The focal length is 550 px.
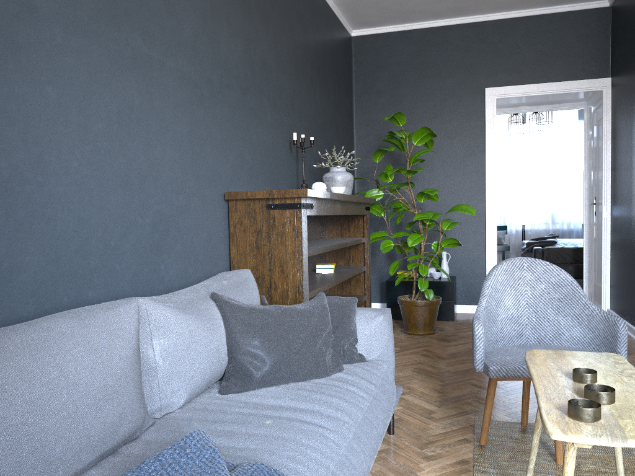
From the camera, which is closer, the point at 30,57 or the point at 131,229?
the point at 30,57

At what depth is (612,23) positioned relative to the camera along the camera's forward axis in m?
5.13

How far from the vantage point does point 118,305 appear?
62.9 inches

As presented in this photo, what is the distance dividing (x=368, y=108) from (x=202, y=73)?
11.3ft

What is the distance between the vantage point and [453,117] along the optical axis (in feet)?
18.5

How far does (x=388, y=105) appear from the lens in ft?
19.1

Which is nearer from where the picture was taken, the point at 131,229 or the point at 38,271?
the point at 38,271

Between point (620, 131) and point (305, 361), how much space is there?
4215 millimetres

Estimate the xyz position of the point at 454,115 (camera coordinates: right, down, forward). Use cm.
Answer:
(141, -134, 563)

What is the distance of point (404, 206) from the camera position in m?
4.80

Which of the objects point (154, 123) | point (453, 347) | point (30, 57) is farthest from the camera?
point (453, 347)

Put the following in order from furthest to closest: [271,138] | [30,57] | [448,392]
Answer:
[271,138] > [448,392] > [30,57]

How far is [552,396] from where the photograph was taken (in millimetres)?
1433

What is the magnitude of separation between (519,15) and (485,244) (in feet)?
7.45

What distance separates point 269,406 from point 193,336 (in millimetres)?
339

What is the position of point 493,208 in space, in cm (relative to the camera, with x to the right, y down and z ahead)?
(177, -39, 555)

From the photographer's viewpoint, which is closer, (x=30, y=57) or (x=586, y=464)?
(x=30, y=57)

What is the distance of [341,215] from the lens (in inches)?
181

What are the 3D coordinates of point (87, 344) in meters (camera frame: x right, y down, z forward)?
(-0.58, 0.25, 1.37)

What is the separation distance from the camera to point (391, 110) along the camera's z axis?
19.1 ft

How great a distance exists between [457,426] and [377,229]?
343cm

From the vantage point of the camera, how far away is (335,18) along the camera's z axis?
5201mm

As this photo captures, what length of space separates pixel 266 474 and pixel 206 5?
2.30 meters
